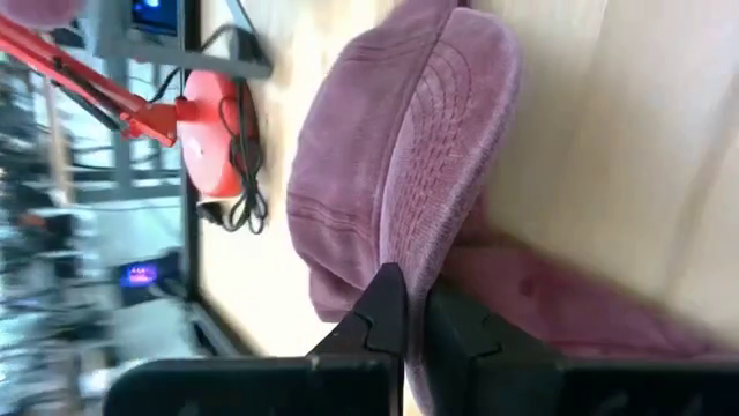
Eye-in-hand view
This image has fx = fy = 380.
The z-distance from the camera to the surface at (655, 216) is 6.2 inches.
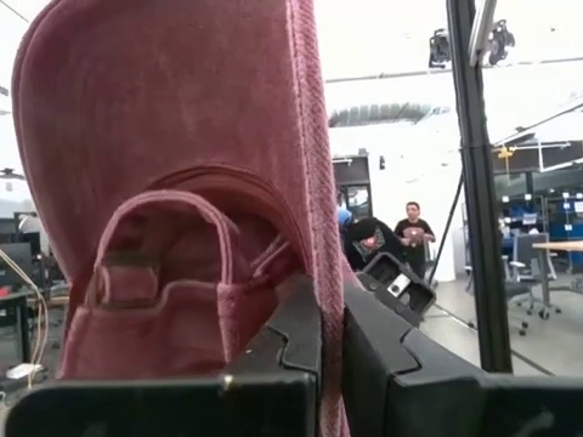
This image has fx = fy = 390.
The z-distance from the camera to the surface at (159, 86) is 6.6 inches.
